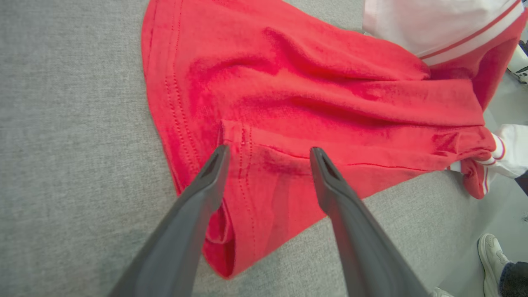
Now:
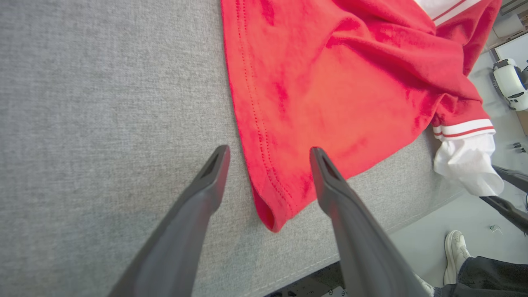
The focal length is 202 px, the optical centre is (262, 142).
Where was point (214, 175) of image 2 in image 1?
on the gripper
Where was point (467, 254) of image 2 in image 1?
[505, 259]
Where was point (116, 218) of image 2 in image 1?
out of view
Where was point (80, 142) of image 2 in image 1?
out of view
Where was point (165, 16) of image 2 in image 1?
[84, 194]
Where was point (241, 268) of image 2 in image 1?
out of view
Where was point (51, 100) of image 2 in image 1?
out of view
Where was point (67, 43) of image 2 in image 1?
out of view
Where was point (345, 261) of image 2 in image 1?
on the gripper
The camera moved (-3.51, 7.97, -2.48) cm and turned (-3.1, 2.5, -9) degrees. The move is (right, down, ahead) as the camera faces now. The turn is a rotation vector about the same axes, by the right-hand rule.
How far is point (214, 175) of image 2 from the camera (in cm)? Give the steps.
Match in image 1: it moves with the camera, so can't triangulate
Depth by eye ≈ 8.4 cm
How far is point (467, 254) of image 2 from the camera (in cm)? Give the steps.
Match in image 1: (505, 259)
Lens distortion: too large to triangulate
Depth by eye ≈ 76.0 cm
